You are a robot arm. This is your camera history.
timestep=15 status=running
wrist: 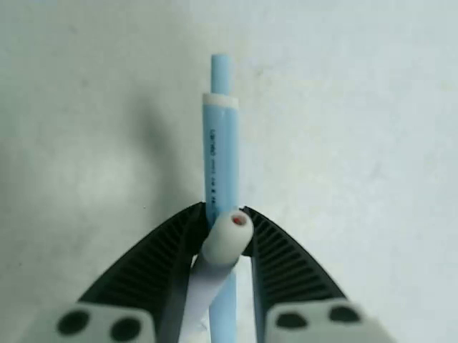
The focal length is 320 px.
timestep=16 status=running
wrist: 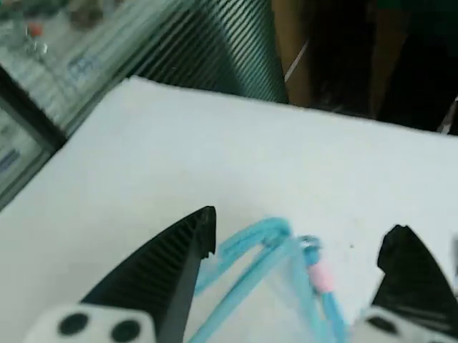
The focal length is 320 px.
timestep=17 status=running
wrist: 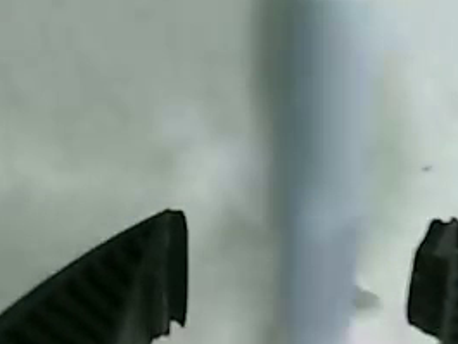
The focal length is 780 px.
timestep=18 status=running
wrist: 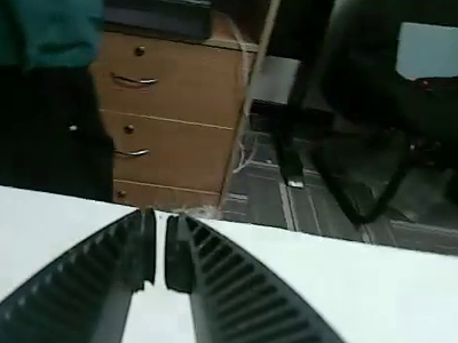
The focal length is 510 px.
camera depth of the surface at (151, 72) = 127.1 cm
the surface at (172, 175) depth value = 143.3 cm
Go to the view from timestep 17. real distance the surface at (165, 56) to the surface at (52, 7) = 2.6 cm
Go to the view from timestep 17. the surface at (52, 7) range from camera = 16.4 cm
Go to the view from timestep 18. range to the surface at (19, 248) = 33.3 cm
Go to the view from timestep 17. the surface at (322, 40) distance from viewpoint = 16.5 cm
